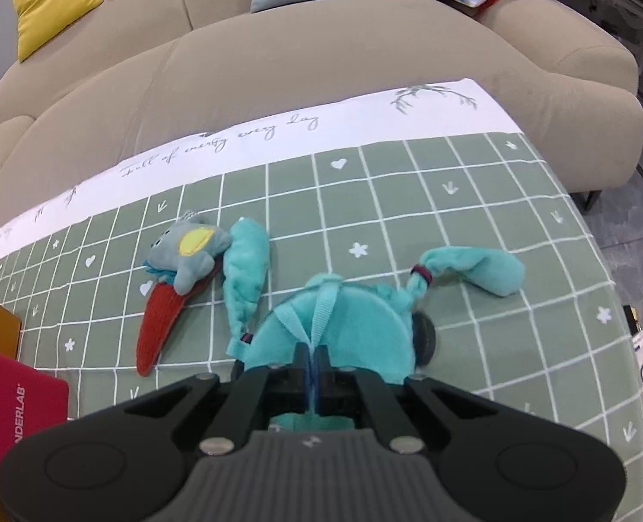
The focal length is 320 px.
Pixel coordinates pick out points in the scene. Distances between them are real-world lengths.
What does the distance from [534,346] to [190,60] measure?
72.6cm

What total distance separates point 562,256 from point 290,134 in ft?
0.965

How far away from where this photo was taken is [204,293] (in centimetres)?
24.7

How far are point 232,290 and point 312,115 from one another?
236mm

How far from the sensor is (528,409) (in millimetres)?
166

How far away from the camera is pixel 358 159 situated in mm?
300

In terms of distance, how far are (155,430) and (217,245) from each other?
187mm

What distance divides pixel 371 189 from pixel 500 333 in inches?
6.28

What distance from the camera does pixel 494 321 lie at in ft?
0.659

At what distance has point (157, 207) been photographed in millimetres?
312

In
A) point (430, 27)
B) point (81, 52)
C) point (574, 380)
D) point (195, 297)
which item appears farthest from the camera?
point (81, 52)

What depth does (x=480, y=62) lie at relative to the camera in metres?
0.405

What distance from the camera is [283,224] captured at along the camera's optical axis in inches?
10.66

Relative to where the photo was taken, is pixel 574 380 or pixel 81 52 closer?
pixel 574 380

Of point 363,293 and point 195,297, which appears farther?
point 195,297

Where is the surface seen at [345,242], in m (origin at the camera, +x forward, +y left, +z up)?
(0.252, -0.019, 0.015)

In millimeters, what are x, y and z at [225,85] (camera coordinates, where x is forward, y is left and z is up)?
(444, 149, 280)

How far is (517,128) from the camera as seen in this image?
302 mm

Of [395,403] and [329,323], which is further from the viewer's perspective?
[329,323]

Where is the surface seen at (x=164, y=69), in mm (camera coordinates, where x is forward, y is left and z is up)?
(550, 332, 419)

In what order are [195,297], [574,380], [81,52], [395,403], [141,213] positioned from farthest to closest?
[81,52] → [141,213] → [195,297] → [574,380] → [395,403]

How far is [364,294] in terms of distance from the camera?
0.156m

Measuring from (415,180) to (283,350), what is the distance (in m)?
0.202
